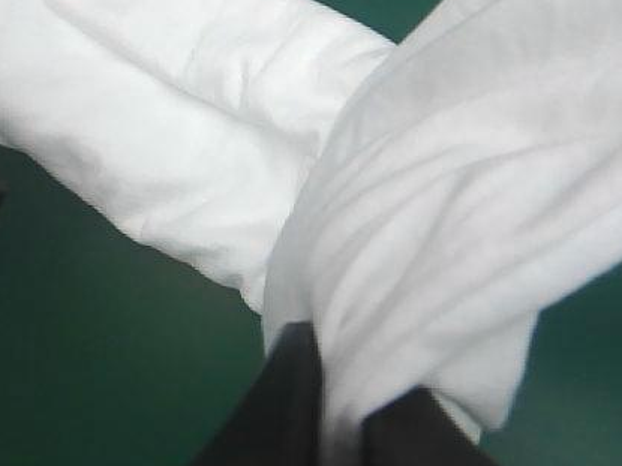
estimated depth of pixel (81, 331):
32.7 cm.
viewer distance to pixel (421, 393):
9.5 cm.
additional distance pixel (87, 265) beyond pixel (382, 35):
5.2 cm.
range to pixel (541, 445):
24.7 cm.
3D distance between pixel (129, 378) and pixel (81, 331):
3.2 cm.
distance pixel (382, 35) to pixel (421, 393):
20.4 cm.
